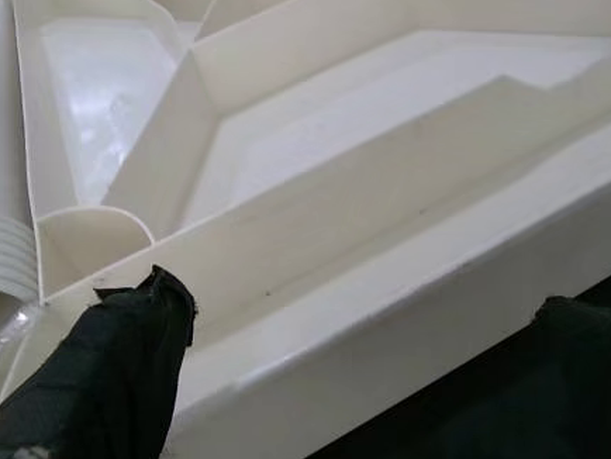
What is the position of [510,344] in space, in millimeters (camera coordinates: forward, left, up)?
(132, -48, -27)

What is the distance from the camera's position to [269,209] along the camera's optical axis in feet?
0.41

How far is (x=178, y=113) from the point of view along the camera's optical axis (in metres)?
0.20

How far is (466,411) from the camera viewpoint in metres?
0.12

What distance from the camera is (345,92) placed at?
22.0 cm

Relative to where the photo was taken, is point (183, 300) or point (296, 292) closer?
point (183, 300)

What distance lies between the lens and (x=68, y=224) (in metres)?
0.14

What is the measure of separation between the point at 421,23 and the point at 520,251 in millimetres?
145

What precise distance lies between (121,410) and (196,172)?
132 mm

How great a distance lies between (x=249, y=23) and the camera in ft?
0.72

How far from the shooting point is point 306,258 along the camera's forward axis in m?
0.13

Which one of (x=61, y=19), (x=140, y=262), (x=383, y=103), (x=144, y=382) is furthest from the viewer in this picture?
(x=61, y=19)

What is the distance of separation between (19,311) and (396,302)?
0.08 meters

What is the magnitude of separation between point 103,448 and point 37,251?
79 mm

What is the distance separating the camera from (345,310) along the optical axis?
120mm

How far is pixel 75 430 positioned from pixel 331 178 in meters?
0.08

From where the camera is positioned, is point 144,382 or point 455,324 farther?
point 455,324

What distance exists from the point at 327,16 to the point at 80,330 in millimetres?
180

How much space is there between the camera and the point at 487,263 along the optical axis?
0.12 metres

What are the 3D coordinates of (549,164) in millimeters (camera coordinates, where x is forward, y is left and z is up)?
(136, -59, 16)

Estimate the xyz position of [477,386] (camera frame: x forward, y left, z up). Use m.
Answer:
(0.128, -0.039, -0.036)

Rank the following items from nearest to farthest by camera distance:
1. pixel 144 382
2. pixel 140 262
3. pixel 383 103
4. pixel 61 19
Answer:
pixel 144 382, pixel 140 262, pixel 383 103, pixel 61 19

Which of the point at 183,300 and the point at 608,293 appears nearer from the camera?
the point at 183,300
